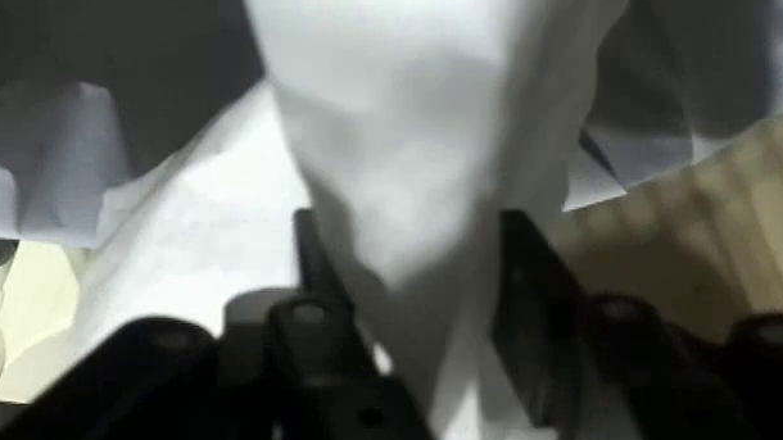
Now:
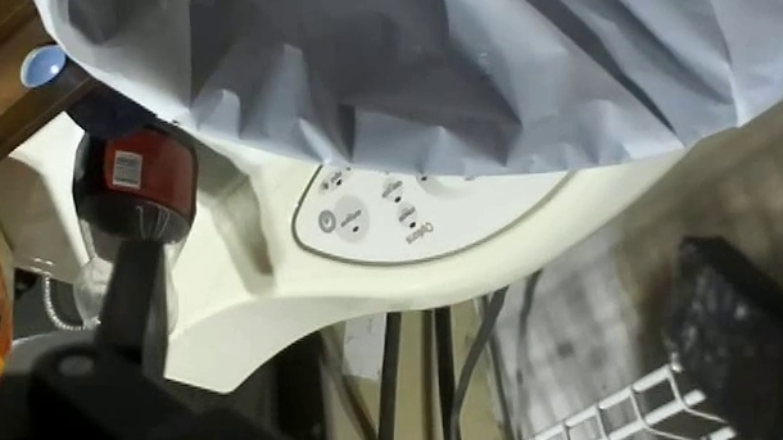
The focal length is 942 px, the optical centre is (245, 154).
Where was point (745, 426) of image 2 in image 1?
on the gripper
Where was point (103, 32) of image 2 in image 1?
out of view
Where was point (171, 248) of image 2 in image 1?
out of view
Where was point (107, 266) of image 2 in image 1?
out of view
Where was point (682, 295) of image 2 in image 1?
on the gripper
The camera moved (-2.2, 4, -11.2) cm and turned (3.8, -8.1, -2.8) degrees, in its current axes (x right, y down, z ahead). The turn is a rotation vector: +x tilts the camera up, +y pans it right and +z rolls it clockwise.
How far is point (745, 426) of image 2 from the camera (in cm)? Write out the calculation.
Match in image 1: it moves with the camera, so can't triangulate
Depth by eye ≈ 13.6 cm
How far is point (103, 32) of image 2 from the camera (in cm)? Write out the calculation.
Match in image 1: out of view, so can't triangulate
Depth by eye ≈ 31.6 cm
